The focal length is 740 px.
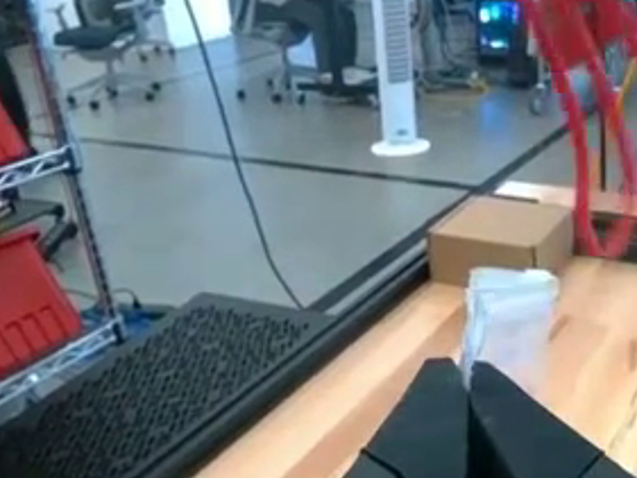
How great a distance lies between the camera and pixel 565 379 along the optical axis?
524 mm

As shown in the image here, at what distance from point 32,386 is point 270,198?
2037 millimetres

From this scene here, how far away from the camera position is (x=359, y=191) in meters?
3.23

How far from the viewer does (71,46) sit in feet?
18.07

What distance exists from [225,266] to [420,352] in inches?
83.42

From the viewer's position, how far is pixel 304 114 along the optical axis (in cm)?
463.8

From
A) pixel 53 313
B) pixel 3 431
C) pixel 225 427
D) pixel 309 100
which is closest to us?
pixel 225 427

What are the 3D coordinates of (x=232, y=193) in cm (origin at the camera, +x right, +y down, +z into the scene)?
(-38.0, -20.1, 339.2)

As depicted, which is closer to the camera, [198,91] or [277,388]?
[277,388]

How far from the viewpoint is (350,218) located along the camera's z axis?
2.96 meters

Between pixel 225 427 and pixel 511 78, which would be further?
pixel 511 78

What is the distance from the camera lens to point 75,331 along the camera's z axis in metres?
1.36

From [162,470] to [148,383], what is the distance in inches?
16.39

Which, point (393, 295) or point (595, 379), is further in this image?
point (393, 295)

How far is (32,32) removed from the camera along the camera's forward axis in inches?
46.73

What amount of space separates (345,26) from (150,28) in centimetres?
182.5

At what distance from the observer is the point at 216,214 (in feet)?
10.37

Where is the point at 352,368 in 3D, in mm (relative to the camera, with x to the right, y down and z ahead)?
(28, 102, 578)

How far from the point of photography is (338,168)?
3.58 meters

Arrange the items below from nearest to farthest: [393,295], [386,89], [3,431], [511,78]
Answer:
1. [393,295]
2. [3,431]
3. [386,89]
4. [511,78]

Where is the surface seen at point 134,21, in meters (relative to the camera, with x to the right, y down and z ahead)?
(-1.301, -1.557, 5.496)

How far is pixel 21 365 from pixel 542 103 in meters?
3.59

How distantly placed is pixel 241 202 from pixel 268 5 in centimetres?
183.9
